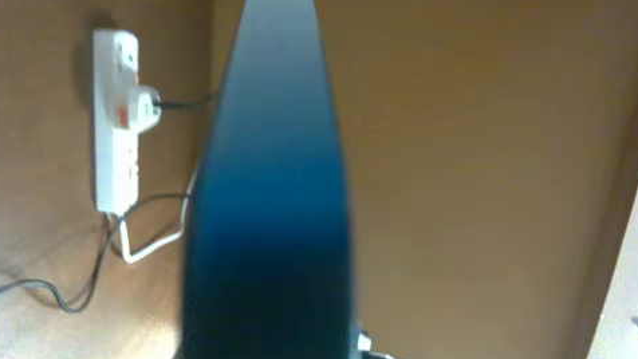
The distance from the camera to the surface at 128,42 comes out to 47 centimetres.
Judging by eye, the surface at 66,99 is 41 centimetres from the camera.
Measured from the camera, the farther of the surface at 50,283 and the surface at 477,219 is the surface at 477,219.
Judging by eye, the surface at 133,149 is 51 centimetres from the camera.
Relative to the camera, the surface at 406,231 sits at a depth of 85 centimetres.
In this image, the depth of the surface at 114,166 is roughly 47 centimetres.
Between the surface at 114,166 and the surface at 133,149, the distance is 4 centimetres.
